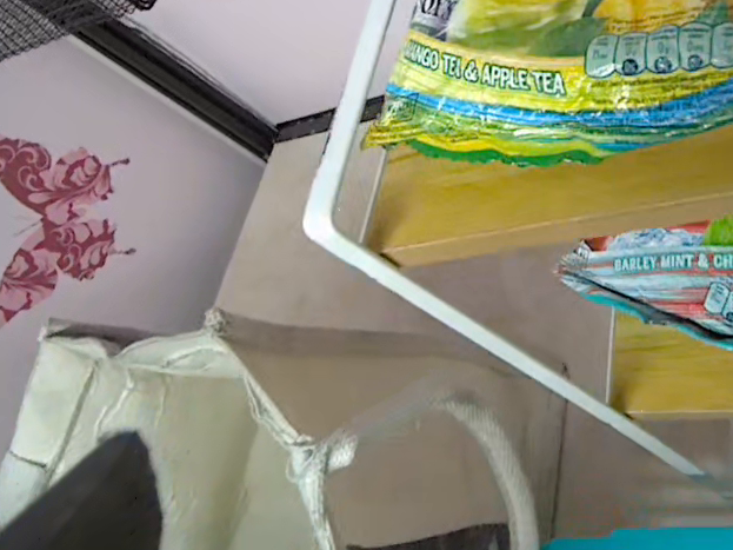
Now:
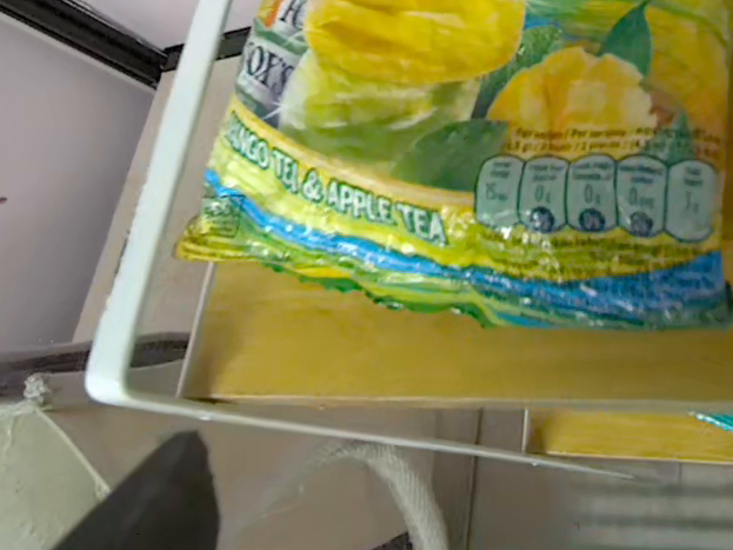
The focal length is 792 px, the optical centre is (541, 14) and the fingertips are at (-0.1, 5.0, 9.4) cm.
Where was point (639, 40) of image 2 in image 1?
out of view
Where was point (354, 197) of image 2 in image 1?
[501, 73]
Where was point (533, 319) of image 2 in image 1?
[623, 144]
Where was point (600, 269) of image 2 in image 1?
[668, 95]
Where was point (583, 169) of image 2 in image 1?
[657, 35]
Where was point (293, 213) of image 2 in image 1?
[456, 93]
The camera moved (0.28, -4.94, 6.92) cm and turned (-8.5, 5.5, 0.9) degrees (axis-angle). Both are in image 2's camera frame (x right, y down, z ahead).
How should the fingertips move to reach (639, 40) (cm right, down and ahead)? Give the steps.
In image 1: out of view, so can't triangulate
Depth ≈ 14.1 cm
Right of the camera = (x − centre x) × depth ÷ focal length = (639 − 541) × 14.1 ÷ 792 = 1.7 cm
Down from the camera = (y − centre y) × depth ÷ focal length = (40 − 14) × 14.1 ÷ 792 = 0.5 cm
From the fingertips = (right, down, depth) − fingertips = (1.7, 0.5, 14.1) − (-0.1, 5.0, 9.4) = (1.8, -4.5, 4.7) cm
Between the fingers? no
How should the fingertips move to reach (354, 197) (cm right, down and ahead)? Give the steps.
In image 1: (501, 73)
Lens distortion: small
Corrected for the turn = (501, 73) rotated by (8.5, -5.5, -0.9) degrees = (424, -44)
Shift in y = -44 − 197 = -241 px
Pixels from centre = -44 − 14 = -58 px
Depth = (focal length × move down − pixels from centre × move ahead) ÷ shift = (792 × (-4.94) − (-58) × 6.92) ÷ (-241) = (-3912.48 − (-401.36)) ÷ (-241) = -3511.12 ÷ (-241) = 14.6 cm
Right of the camera ≈ -3.4 cm
Down from the camera ≈ 3.2 cm
From the fingertips = (right, down, depth) − fingertips = (-3.4, 3.2, 14.6) − (-0.1, 5.0, 9.4) = (-3.3, -1.8, 5.2) cm
Between the fingers? no
